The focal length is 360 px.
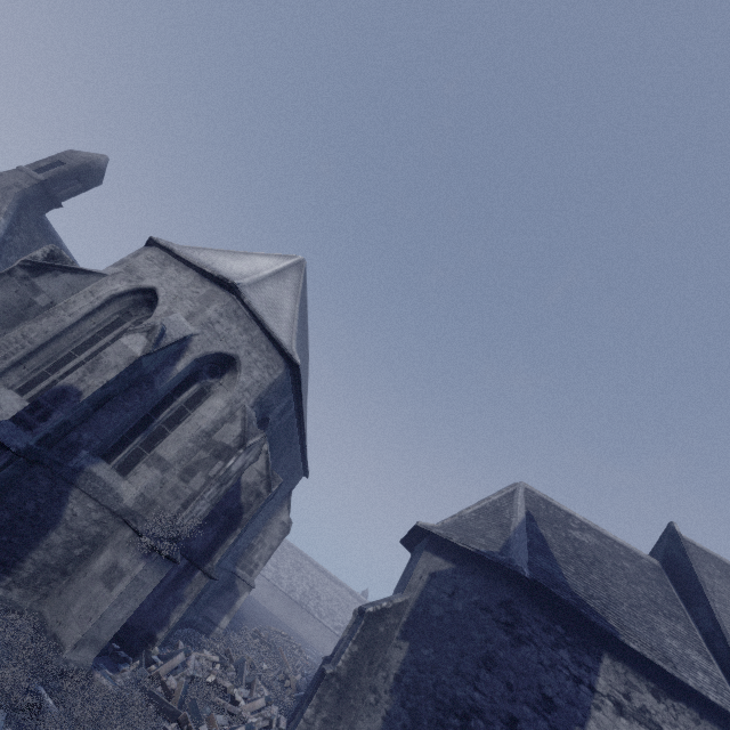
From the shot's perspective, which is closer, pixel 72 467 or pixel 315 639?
pixel 72 467

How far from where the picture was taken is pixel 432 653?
10.5 meters

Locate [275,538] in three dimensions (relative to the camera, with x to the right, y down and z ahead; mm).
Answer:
(-4243, 8243, 17297)

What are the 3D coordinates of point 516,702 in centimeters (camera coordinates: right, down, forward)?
(382, 853, 923)

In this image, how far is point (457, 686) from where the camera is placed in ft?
31.6

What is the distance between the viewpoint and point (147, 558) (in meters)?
7.03

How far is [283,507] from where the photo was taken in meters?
17.6

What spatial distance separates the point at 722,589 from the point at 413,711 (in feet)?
39.5

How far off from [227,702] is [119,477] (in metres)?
6.59

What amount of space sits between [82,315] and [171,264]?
239 centimetres

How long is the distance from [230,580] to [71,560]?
399 inches

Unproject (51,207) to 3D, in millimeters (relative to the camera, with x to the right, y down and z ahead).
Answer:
(-14945, -7540, 17422)

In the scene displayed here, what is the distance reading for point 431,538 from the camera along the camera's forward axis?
519 inches

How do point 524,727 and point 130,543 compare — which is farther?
point 524,727

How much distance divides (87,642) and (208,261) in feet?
28.6

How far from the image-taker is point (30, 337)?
7926mm

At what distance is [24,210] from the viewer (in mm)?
16531

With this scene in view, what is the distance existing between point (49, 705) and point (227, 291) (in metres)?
8.09

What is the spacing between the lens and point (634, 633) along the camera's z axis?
401 inches

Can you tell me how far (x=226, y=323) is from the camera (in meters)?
9.29

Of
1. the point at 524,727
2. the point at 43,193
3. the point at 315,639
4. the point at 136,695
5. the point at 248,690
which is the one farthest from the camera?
the point at 315,639

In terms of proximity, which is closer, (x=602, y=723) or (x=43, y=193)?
(x=602, y=723)

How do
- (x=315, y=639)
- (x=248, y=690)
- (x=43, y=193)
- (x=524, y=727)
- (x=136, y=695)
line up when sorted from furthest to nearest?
(x=315, y=639) > (x=43, y=193) > (x=248, y=690) > (x=524, y=727) > (x=136, y=695)
